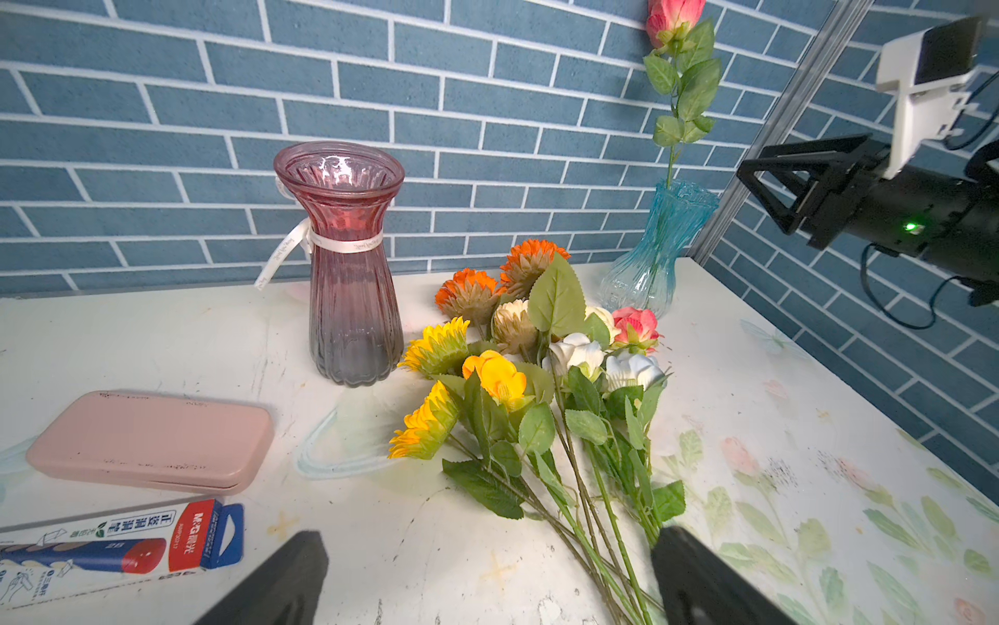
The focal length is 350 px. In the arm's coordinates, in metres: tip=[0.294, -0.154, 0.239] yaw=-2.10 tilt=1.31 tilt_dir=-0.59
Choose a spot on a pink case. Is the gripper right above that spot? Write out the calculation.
Pink case: pixel (133, 439)
Going straight down, the gripper lands: below the image
Gap right in the image ≈ -0.261 m
Gap up in the image ≈ 0.128 m
Image right, in the arm's axes = (cos(yaw), sin(yaw)) = (cos(-2.10), sin(-2.10)) = (-0.505, -0.863)
Image up, in the arm's axes = (-sin(yaw), cos(yaw)) = (0.863, -0.505)
Move = gap right × image right + gap up × image up = -0.261 × (-0.505, -0.863) + 0.128 × (0.863, -0.505) = (0.242, 0.161) m
Target = tip + move = (0.294, -0.154) + (0.242, 0.161) = (0.536, 0.007) m
Distance to move = √(0.242² + 0.161²) = 0.291 m
Lined up (within 0.02 m)? 0.291 ≥ 0.02, so no
